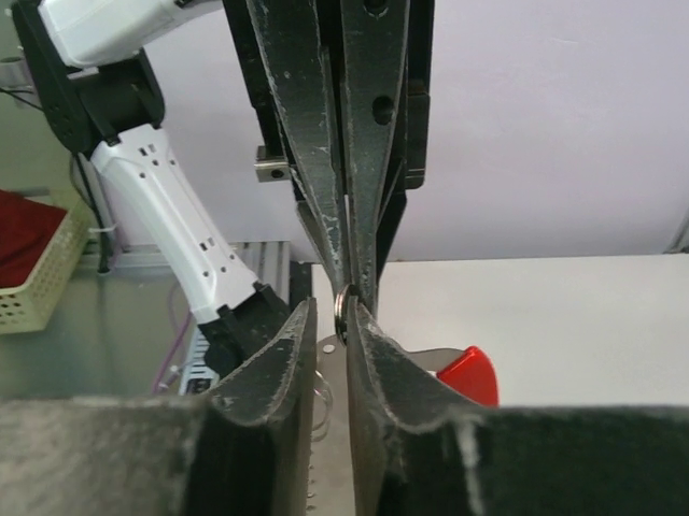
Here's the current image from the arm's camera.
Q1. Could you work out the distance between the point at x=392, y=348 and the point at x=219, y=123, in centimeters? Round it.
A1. They're about 65 centimeters apart.

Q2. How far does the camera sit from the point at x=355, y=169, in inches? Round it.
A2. 6 inches or so.

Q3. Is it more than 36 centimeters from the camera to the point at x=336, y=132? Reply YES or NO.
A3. NO

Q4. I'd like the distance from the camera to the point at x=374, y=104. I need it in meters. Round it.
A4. The camera is 0.16 meters from the point at x=374, y=104.

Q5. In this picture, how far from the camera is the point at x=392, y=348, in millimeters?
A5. Approximately 102 millimeters.

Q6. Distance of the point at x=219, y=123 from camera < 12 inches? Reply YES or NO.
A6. NO

